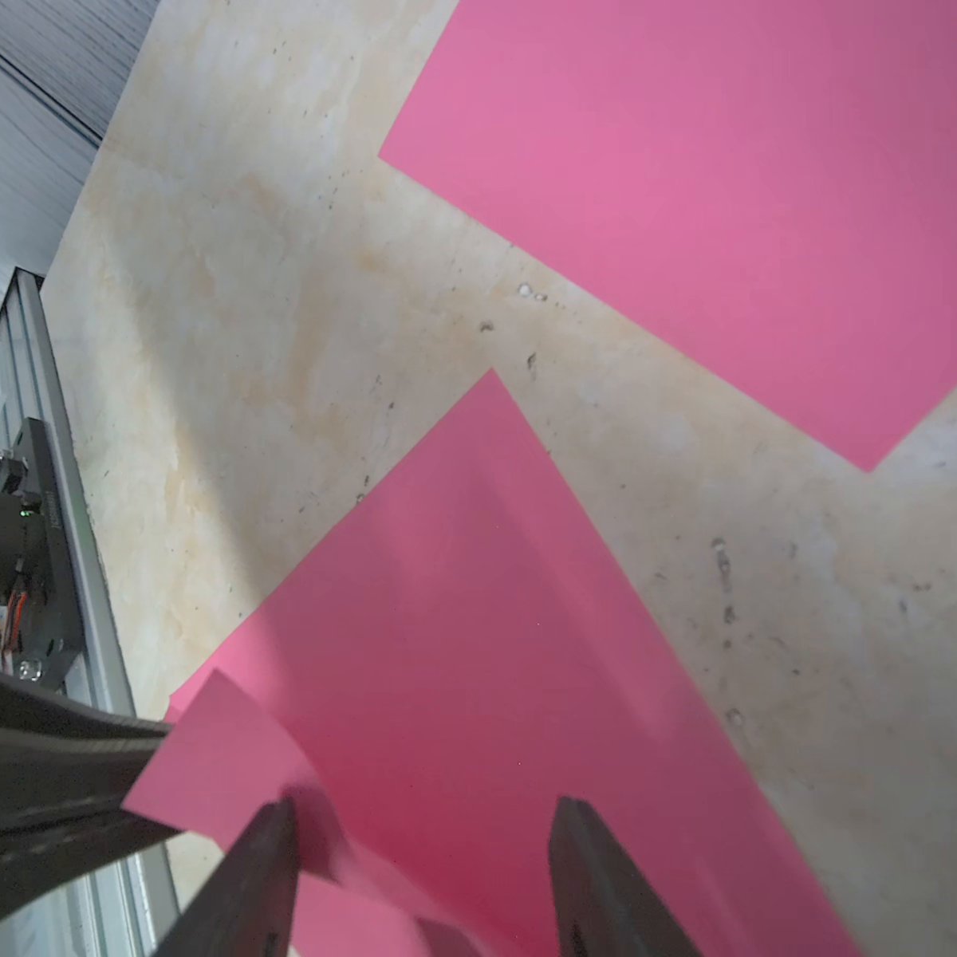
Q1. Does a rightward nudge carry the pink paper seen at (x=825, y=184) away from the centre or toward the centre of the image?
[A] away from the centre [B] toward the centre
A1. [A]

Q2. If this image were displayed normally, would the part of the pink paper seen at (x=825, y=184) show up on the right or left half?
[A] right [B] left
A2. [A]

